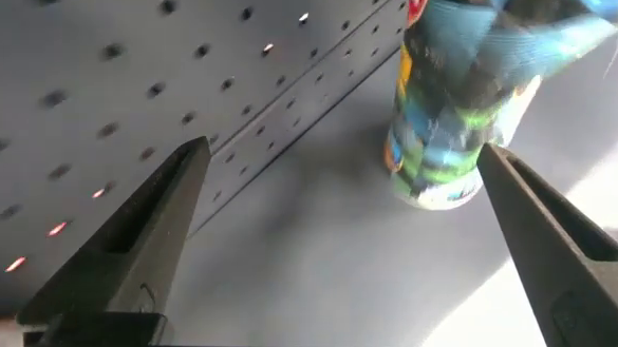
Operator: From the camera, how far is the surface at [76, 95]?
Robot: 11.2 centimetres
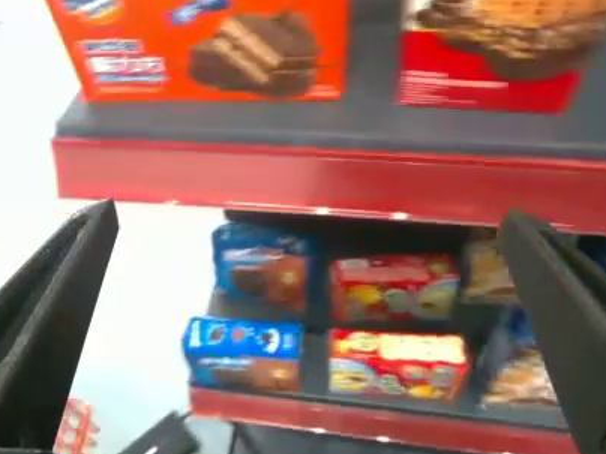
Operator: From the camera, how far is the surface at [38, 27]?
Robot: 205.7 centimetres
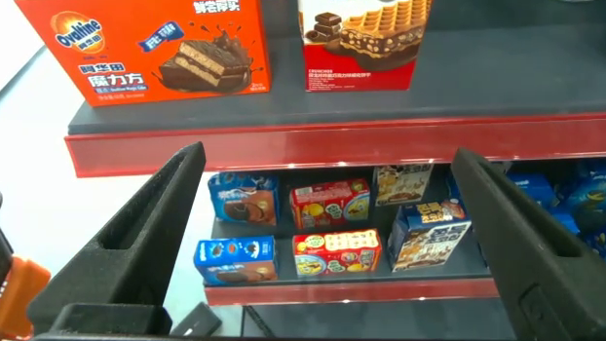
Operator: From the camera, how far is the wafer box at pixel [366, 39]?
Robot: 25.5 centimetres
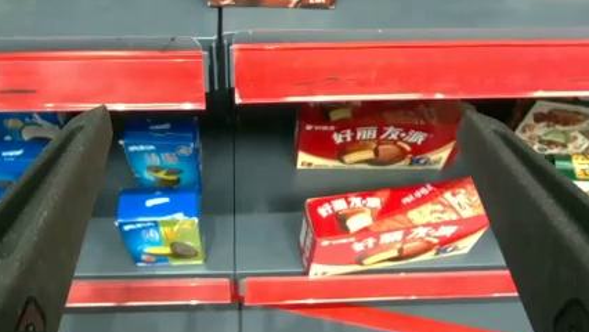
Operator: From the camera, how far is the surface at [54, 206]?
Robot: 8.4 centimetres
